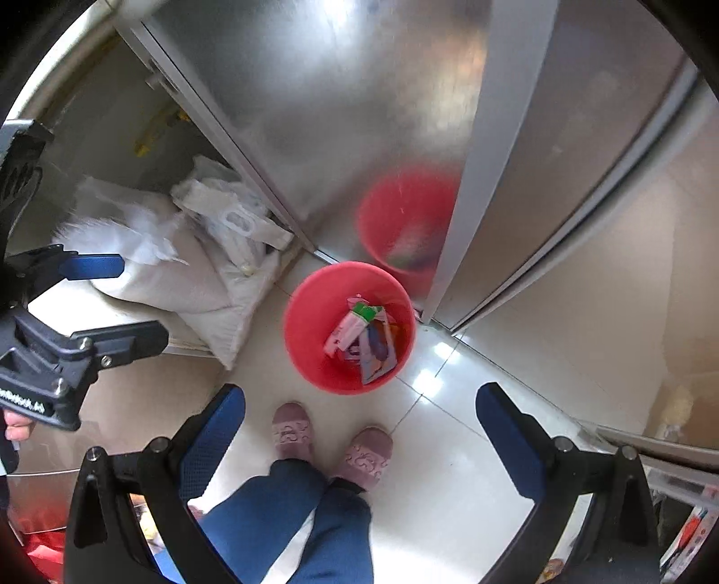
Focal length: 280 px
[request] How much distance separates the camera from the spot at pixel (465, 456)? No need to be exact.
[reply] In this image, the depth of the spot at pixel (465, 456) is roughly 55 cm.
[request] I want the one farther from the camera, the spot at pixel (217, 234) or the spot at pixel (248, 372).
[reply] Depth comparison of the spot at pixel (217, 234) and the spot at pixel (248, 372): the farther is the spot at pixel (248, 372).
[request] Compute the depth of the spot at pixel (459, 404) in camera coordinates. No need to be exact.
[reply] In this image, the depth of the spot at pixel (459, 404) is roughly 58 cm.
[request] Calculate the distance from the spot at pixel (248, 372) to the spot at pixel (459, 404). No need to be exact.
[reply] As the crow flies, the spot at pixel (248, 372) to the spot at pixel (459, 404) is 53 cm.
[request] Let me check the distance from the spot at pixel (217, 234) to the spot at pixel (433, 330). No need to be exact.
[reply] The direct distance between the spot at pixel (217, 234) and the spot at pixel (433, 330) works out to 50 cm.
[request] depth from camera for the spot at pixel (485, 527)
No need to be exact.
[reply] Looking through the camera, the spot at pixel (485, 527) is about 49 cm away.
